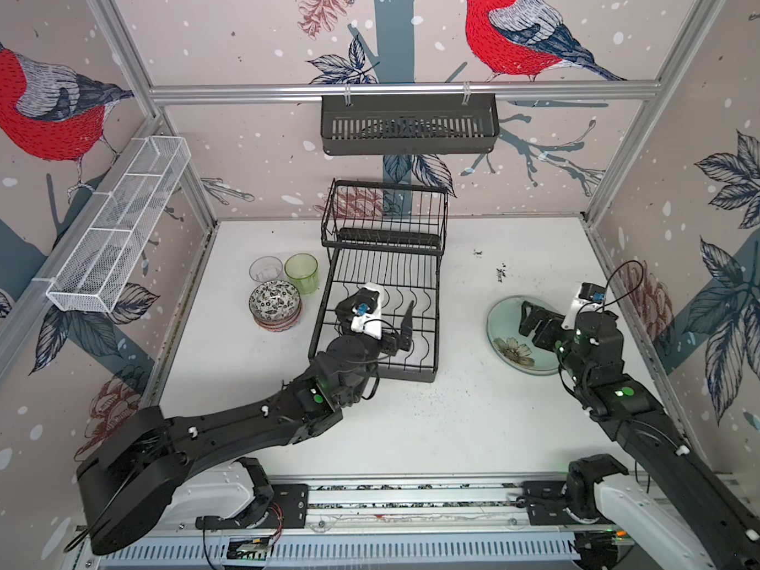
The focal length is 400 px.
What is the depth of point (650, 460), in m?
0.517
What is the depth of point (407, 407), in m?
0.871
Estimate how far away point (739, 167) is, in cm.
73.5
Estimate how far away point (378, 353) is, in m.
0.673
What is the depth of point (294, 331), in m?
0.978
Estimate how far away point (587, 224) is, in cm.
126.0
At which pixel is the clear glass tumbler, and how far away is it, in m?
(271, 269), 1.059 m
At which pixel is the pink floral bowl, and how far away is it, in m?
(278, 300), 0.990 m
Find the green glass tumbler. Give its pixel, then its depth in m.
(300, 269), 1.033 m
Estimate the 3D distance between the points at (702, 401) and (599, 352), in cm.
46.2
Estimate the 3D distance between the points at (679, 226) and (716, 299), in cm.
17.9
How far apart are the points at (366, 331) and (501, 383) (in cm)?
41.5
